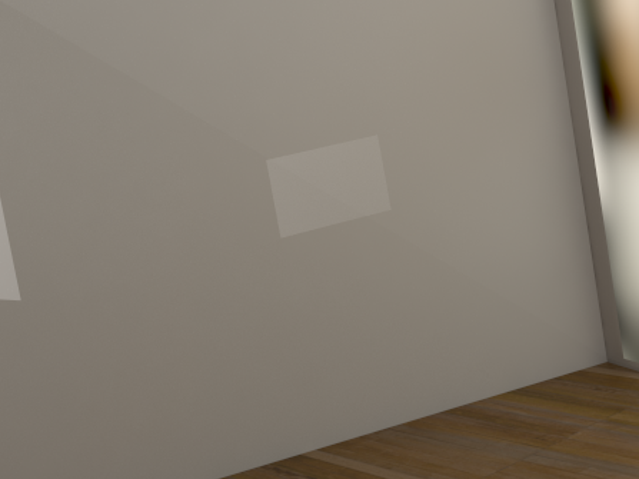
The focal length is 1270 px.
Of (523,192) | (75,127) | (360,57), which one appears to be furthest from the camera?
(523,192)

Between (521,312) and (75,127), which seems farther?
(521,312)

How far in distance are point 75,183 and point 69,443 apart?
2.99 feet

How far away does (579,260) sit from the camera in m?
5.28

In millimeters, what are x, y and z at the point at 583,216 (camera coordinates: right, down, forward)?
(1102, -96, 5264)

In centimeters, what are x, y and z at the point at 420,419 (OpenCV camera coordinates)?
(40, 70, 504)

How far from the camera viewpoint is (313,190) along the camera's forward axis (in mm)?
4801

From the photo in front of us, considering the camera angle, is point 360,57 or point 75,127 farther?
point 360,57

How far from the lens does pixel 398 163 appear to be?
16.2 ft

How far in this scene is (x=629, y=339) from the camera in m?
5.14

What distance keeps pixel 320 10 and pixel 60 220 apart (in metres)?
1.24

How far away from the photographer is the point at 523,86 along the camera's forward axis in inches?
201

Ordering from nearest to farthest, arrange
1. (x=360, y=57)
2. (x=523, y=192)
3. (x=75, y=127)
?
(x=75, y=127)
(x=360, y=57)
(x=523, y=192)

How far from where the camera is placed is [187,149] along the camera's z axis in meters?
4.60

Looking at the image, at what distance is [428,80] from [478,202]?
1.75ft

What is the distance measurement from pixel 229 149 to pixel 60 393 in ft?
3.44

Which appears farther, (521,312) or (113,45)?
(521,312)

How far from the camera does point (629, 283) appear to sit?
5.05 metres

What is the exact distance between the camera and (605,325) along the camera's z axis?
5321 millimetres

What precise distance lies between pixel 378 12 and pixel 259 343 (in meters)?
1.34

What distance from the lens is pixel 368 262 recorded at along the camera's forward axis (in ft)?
16.1

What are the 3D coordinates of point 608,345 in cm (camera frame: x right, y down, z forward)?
(121, 44, 533)

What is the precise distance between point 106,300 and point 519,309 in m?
1.70
